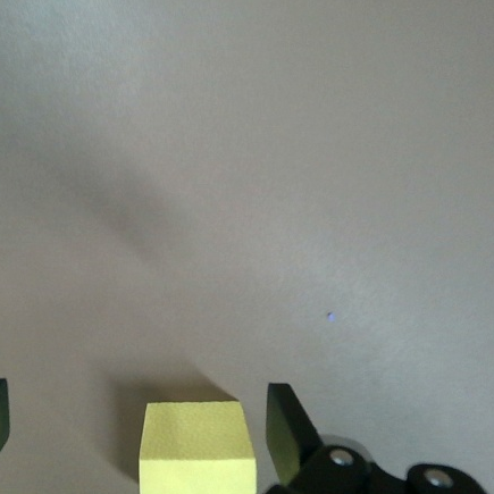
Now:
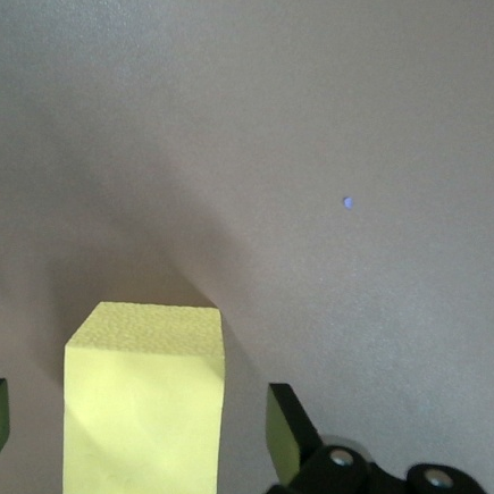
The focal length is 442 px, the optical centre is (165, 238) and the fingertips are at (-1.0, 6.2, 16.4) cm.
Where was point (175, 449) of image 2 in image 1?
out of view
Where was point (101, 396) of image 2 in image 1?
[168, 493]
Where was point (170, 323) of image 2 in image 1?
[207, 423]
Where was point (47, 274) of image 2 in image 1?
[105, 380]
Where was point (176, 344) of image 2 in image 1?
[218, 448]
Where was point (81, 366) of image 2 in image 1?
[152, 474]
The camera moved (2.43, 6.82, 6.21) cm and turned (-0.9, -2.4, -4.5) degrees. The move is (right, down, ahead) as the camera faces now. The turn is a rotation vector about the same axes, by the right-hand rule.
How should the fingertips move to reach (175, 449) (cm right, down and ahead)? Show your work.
In image 1: out of view, so can't triangulate
Depth by eye ≈ 16.3 cm
Right of the camera = (x - centre x) × depth / focal length = (175 - 165) × 16.3 / 442 = 0.4 cm
Down from the camera = (y - centre y) × depth / focal length = (449 - 238) × 16.3 / 442 = 7.8 cm
From the fingertips = (right, down, depth) - fingertips = (0.4, 7.8, 16.3) - (-1.0, 6.2, 16.4) = (1.4, 1.6, -0.1) cm
If I closed now, would that point be between the fingertips? maybe
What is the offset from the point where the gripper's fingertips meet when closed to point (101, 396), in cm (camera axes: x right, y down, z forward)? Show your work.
In image 1: (168, 493)
Lens distortion: small
Corrected for the turn = (168, 493) rotated by (0.9, 2.4, 4.5) degrees = (167, 484)
Shift in y = 484 - 396 = 88 px
Pixels from centre = 484 - 238 = 246 px
Depth = (focal length × move down - pixels from centre × move ahead) / shift = (442 × 6.82 - 246 × 6.21) / 88 = (3014.44 - 1527.66) / 88 = 1486.78 / 88 = 16.9 cm
Right of the camera = (x - centre x) × depth / focal length = (101 - 165) × 16.9 / 442 = -2.4 cm
Down from the camera = (y - centre y) × depth / focal length = (396 - 238) × 16.9 / 442 = 6.0 cm
From the fingertips = (right, down, depth) - fingertips = (-2.4, 6.0, 16.9) - (-1.0, 6.2, 16.4) = (-1.4, -0.2, 0.5) cm
If I closed now, would that point be between the fingertips? yes
